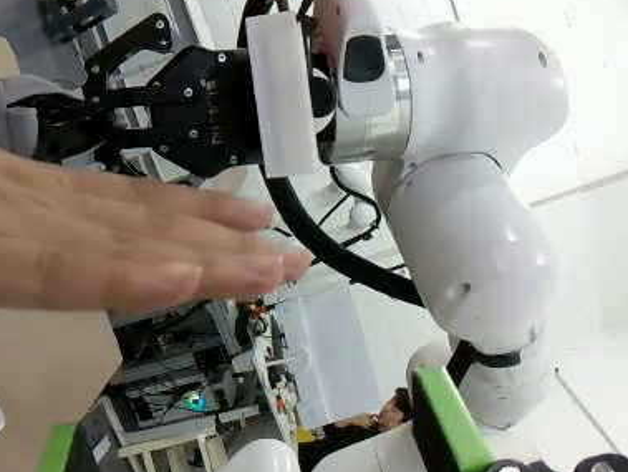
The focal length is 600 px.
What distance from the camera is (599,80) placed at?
154.07 inches

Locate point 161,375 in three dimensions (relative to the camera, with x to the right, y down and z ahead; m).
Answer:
(-0.715, 0.666, 2.750)

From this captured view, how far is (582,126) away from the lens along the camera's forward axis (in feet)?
13.157

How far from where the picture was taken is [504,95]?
0.368 m

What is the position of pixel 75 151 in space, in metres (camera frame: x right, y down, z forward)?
(-0.131, -0.047, 0.313)

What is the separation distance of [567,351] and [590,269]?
26.18 inches

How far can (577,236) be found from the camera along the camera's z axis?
4213mm

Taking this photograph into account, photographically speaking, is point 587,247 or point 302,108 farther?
point 587,247

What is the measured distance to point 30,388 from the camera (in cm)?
69.0

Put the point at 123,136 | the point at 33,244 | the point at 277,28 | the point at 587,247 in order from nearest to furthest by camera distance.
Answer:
1. the point at 33,244
2. the point at 277,28
3. the point at 123,136
4. the point at 587,247

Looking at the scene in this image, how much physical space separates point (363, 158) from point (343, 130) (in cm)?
3.8

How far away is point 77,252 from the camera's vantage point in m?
0.188

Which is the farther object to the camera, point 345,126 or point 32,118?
point 345,126

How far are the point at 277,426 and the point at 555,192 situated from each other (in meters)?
2.772

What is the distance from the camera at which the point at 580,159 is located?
4.073 meters

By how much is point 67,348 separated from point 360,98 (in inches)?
26.17

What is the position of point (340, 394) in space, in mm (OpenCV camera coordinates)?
(130, 717, 2666)

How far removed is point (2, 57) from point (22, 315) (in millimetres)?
429

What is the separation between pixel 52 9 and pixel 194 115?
340.9cm

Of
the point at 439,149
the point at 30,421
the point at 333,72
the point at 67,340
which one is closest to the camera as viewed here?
the point at 333,72

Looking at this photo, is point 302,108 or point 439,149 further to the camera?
point 439,149

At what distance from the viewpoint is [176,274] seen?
20.3cm

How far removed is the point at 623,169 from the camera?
4.068 meters
